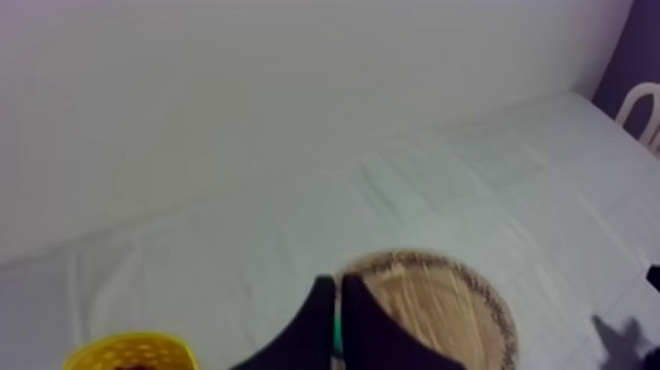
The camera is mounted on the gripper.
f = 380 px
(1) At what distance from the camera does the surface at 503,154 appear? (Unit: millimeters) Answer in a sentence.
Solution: The estimated depth of the surface at 503,154 from the camera is 683 millimeters.
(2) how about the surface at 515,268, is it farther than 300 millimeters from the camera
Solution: Yes.
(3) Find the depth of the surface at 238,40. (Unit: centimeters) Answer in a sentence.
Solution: Along the camera's viewing axis, the surface at 238,40 is 42.7 centimeters out.
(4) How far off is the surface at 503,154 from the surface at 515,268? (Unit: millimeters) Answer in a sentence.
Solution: The real-world distance between the surface at 515,268 and the surface at 503,154 is approximately 259 millimeters.
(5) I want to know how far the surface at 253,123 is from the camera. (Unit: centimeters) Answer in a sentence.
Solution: The surface at 253,123 has a depth from the camera of 51.8 centimeters.
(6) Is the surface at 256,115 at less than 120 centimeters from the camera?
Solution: Yes.
